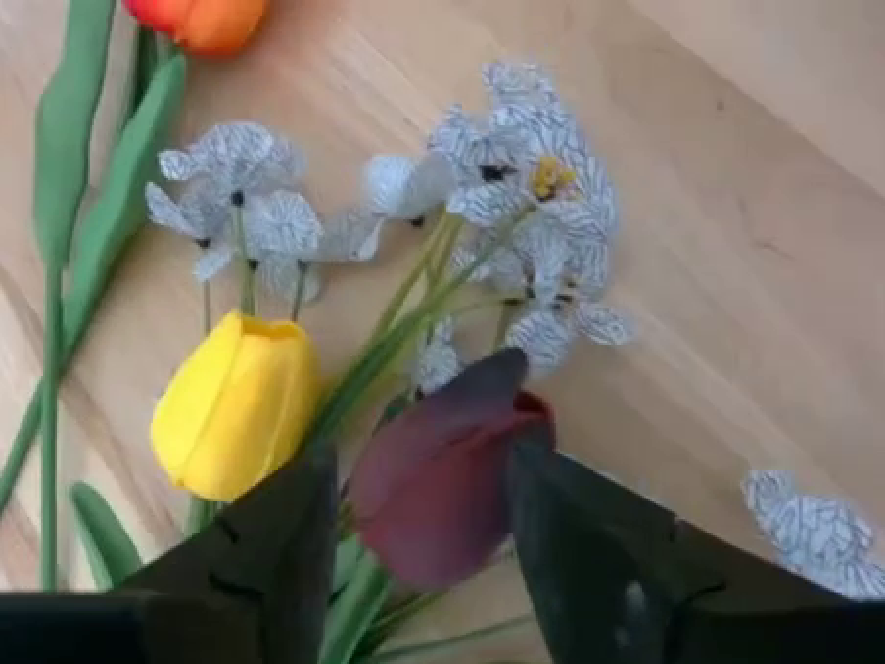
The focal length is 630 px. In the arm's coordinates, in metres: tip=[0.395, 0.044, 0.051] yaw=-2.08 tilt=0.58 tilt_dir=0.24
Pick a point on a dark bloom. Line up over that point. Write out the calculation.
Dark bloom: at (439, 486)
Spot straight below the gripper: (436, 459)
Error right in the image: about 0.001 m
Error up in the image: about -0.005 m
Image right, in the arm's axes = (cos(yaw), sin(yaw)) = (cos(-2.08), sin(-2.08)) = (-0.487, -0.873)
Image up, in the arm's axes = (-sin(yaw), cos(yaw)) = (0.873, -0.487)
Move = error right * image right + error up * image up = 0.001 * (-0.487, -0.873) + (-0.005) * (0.873, -0.487) = (-0.005, 0.002) m
Goal = tip + move = (0.395, 0.044) + (-0.005, 0.002) = (0.390, 0.046) m
Distance to move = sqrt((-0.005)^2 + 0.002^2) = 0.005 m
Lined up to begin with (within 0.02 m)? 0.005 < 0.02, so yes
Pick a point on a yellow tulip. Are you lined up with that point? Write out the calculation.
Yellow tulip: at (235, 408)
Spot straight below the gripper: (436, 459)
Error right in the image: about -0.048 m
Error up in the image: about 0.009 m
Image right, in the arm's axes = (cos(yaw), sin(yaw)) = (cos(-2.08), sin(-2.08)) = (-0.487, -0.873)
Image up, in the arm's axes = (-sin(yaw), cos(yaw)) = (0.873, -0.487)
Move = error right * image right + error up * image up = -0.048 * (-0.487, -0.873) + 0.009 * (0.873, -0.487) = (0.031, 0.038) m
Goal = tip + move = (0.395, 0.044) + (0.031, 0.038) = (0.426, 0.082) m
Distance to move = sqrt(0.031^2 + 0.038^2) = 0.049 m
Lined up (within 0.02 m)? 0.049 >= 0.02, so no
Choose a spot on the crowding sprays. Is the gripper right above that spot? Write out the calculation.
Crowding sprays: at (525, 187)
Spot straight below the gripper: (436, 459)
Error right in the image: about 0.010 m
Error up in the image: about 0.063 m
Image right, in the arm's axes = (cos(yaw), sin(yaw)) = (cos(-2.08), sin(-2.08)) = (-0.487, -0.873)
Image up, in the arm's axes = (-sin(yaw), cos(yaw)) = (0.873, -0.487)
Move = error right * image right + error up * image up = 0.010 * (-0.487, -0.873) + 0.063 * (0.873, -0.487) = (0.050, -0.039) m
Goal = tip + move = (0.395, 0.044) + (0.050, -0.039) = (0.445, 0.005) m
Distance to move = sqrt(0.050^2 + (-0.039)^2) = 0.063 m
Lined up (within 0.02 m)? 0.063 >= 0.02, so no
